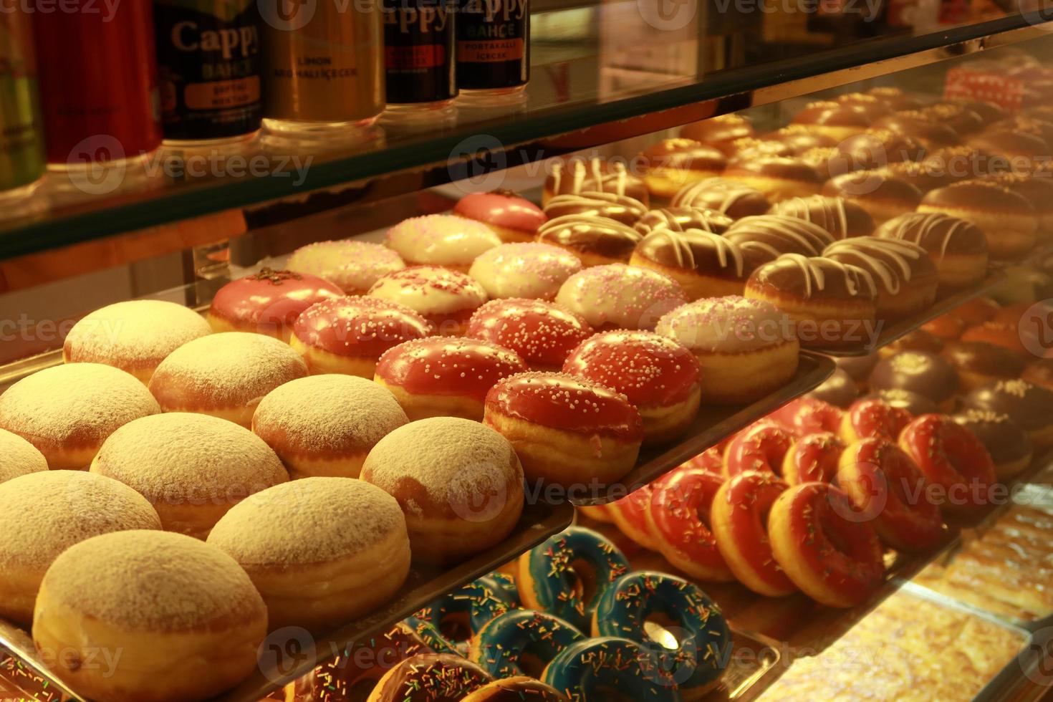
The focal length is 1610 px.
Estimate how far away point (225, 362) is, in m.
0.857
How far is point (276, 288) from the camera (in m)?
0.950
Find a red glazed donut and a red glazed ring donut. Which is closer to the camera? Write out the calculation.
Red glazed donut: at (445, 374), depth ≈ 86.9 cm
Red glazed ring donut: at (750, 531), depth ≈ 112.3 cm
Depths: 86.9 < 112.3
Closer to the camera: red glazed donut
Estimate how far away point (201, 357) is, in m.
0.857
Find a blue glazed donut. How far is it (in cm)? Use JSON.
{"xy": [520, 641], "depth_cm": 104.2}
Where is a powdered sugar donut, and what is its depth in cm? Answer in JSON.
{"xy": [318, 549], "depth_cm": 73.7}
